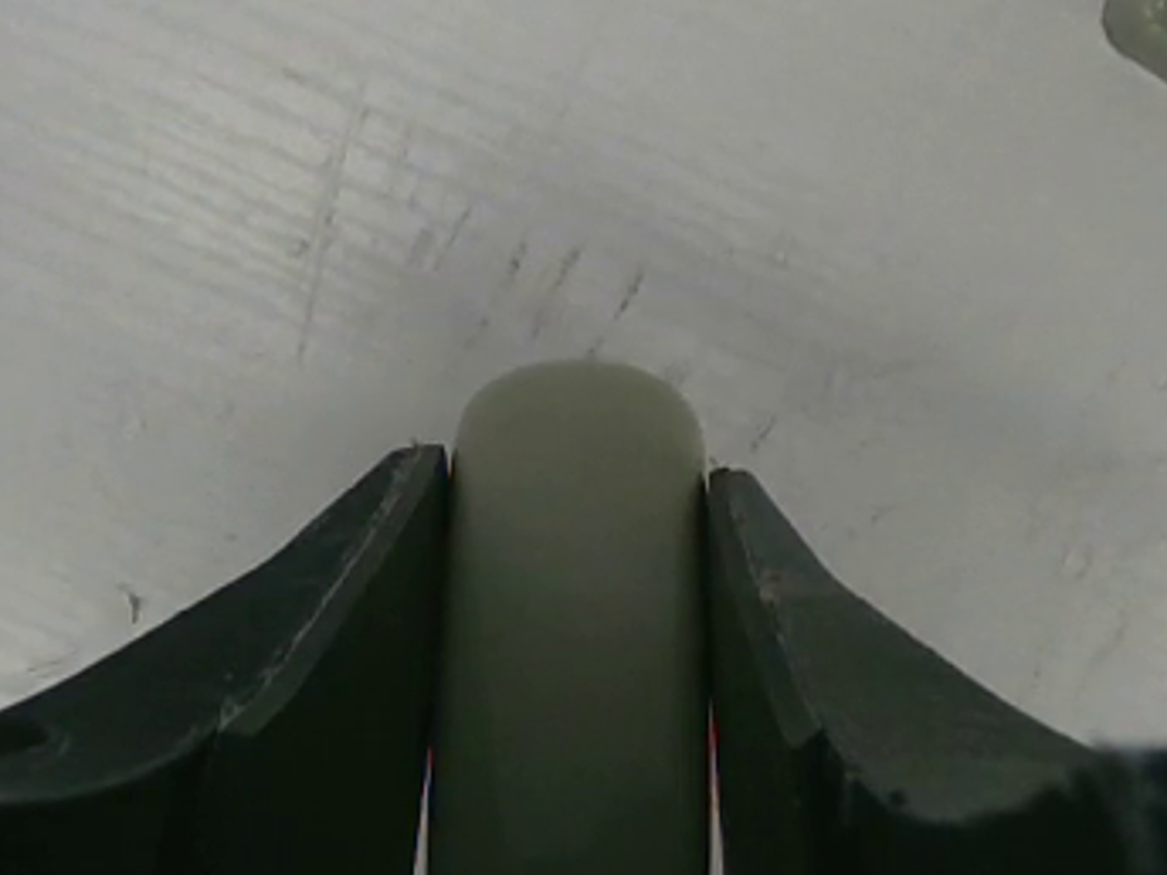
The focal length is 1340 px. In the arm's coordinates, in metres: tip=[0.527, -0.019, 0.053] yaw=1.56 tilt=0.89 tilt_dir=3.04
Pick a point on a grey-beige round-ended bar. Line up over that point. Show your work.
Grey-beige round-ended bar: at (575, 873)
Where the gripper would land: (572, 493)
Error right in the picture ≈ -0.002 m
Error up in the picture ≈ -0.030 m
Picture right, in the arm's axes = (cos(yaw), sin(yaw)) = (cos(1.56), sin(1.56)) = (0.011, 1.000)
Picture up, in the arm's axes = (-sin(yaw), cos(yaw)) = (-1.000, 0.011)
Move = error right × picture right + error up × picture up = -0.002 × (0.011, 1.000) + (-0.030) × (-1.000, 0.011) = (0.030, -0.002) m
New position = tip + move = (0.527, -0.019) + (0.030, -0.002) = (0.557, -0.021) m
Length of the move = √(0.030² + (-0.002)²) = 0.030 m
Already lined up (within 0.02 m)? 0.030 ≥ 0.02, so no
